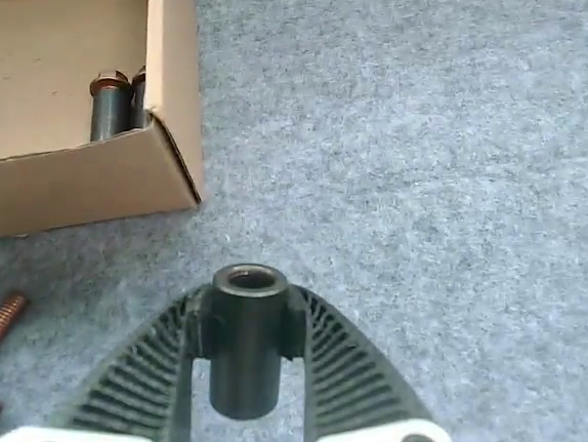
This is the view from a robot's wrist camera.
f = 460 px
Relative to the camera, the cardboard box at x=81, y=183 sits at a depth of 6.8 inches.
A string stretched from the cardboard box at x=81, y=183 to the upright black sleeve at x=245, y=361 would measure 4.0 inches.
Of pixel x=173, y=54 and the upright black sleeve at x=245, y=361, the more distant from the viewpoint is pixel x=173, y=54.
Judging by eye, pixel x=203, y=91 is 9.5 inches from the camera.
The range from the camera to pixel x=473, y=150 is 8.5 inches.
Looking through the camera, pixel x=196, y=324 is about 4.3 inches away.
The estimated depth of pixel x=342, y=25 from the camera is 10.2 inches.
